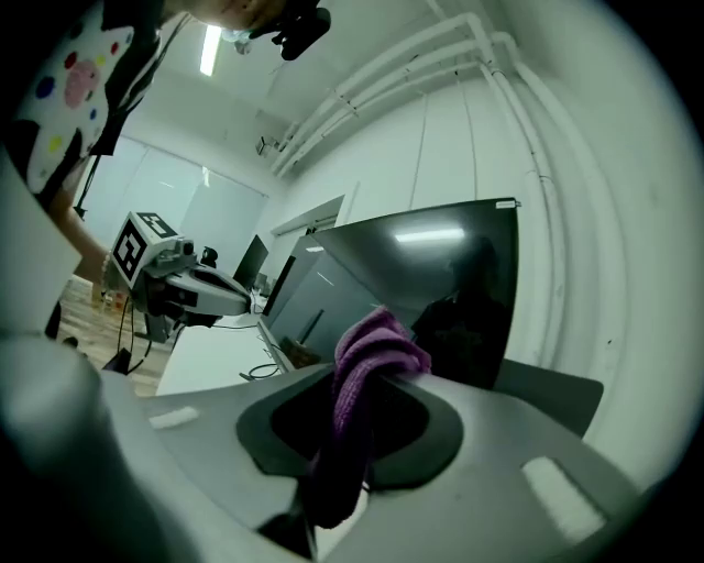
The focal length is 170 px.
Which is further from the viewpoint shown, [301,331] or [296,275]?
[296,275]

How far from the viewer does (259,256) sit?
1.041m

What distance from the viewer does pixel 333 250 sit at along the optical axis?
14.78 inches

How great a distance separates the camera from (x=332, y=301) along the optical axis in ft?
0.986

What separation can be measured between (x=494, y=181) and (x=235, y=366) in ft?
3.721

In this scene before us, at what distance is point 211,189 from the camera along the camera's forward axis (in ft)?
6.972

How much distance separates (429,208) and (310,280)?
293mm

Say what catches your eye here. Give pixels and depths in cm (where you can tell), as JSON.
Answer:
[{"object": "strip light", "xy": [209, 50]}, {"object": "desk", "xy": [209, 345], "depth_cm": 46.6}, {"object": "monitor", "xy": [440, 275], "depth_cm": 17.8}]

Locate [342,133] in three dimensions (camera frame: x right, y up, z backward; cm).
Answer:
(-11.7, 199.5, -183.3)

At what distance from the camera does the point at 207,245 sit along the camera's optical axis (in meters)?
2.222

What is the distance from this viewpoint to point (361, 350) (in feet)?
0.302

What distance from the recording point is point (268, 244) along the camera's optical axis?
297.1 centimetres

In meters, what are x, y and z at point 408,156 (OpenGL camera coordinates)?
(0.351, 0.758, -0.855)

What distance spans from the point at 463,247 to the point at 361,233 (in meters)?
0.198

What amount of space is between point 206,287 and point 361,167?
1424 millimetres

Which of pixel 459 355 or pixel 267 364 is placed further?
pixel 267 364

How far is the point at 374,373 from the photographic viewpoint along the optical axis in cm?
8.9

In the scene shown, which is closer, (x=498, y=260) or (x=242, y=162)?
(x=498, y=260)
